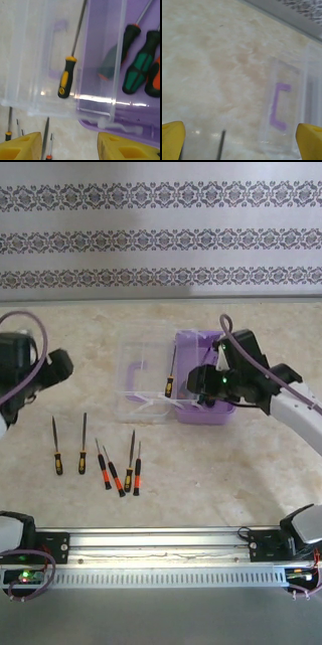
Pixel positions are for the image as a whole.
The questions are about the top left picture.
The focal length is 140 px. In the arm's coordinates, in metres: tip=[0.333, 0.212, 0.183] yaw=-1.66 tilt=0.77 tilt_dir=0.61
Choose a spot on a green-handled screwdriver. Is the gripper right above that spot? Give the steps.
Green-handled screwdriver: at (141, 69)
Spot straight below the gripper: (104, 123)
Error right in the image: about 0.037 m
Error up in the image: about 0.072 m
Image right, in the arm's axes = (cos(yaw), sin(yaw)) = (cos(-1.66), sin(-1.66)) = (-0.089, -0.996)
Image up, in the arm's axes = (-sin(yaw), cos(yaw)) = (0.996, -0.089)
Move = error right * image right + error up * image up = 0.037 * (-0.089, -0.996) + 0.072 * (0.996, -0.089) = (0.068, -0.043) m
Goal = tip + move = (0.333, 0.212) + (0.068, -0.043) = (0.401, 0.169) m
Length of the move = sqrt(0.068^2 + (-0.043)^2) = 0.080 m
Lined up (within 0.02 m)? 0.080 >= 0.02, so no
